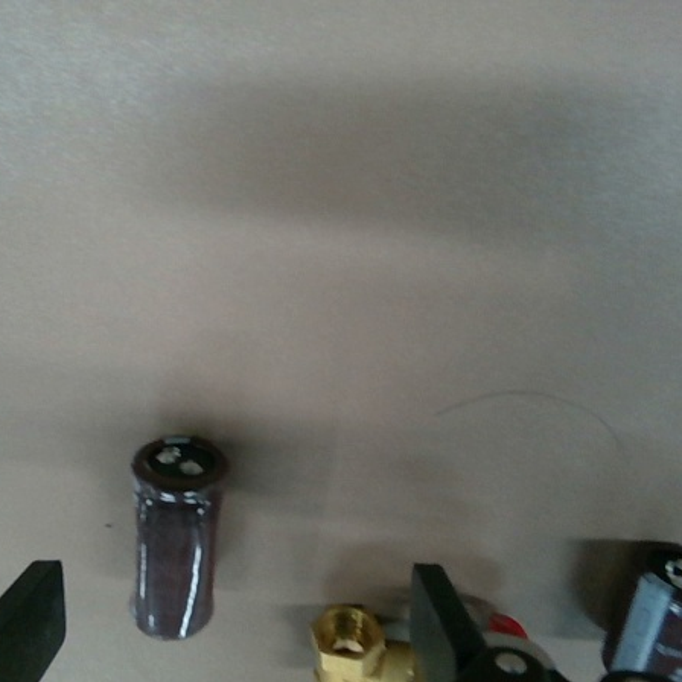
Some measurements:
Should the end effector go left or right so it's aligned with the capacitor at <180, 471>?
Answer: left
Approach-axis distance from fingertips to the capacitor at <180, 471>, please.
Answer: around 0.018 m
